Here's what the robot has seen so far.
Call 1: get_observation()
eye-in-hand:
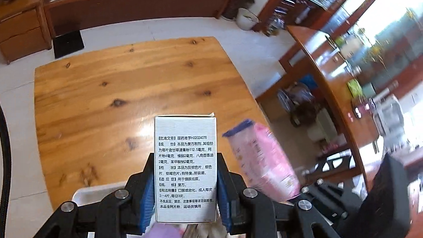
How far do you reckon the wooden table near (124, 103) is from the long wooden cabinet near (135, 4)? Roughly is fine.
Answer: Approximately 118 centimetres
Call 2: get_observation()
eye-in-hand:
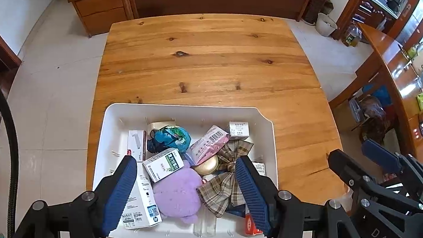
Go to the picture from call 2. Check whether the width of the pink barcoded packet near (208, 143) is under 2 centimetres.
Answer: No
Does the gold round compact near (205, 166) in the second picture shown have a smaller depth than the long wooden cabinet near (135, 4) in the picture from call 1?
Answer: Yes
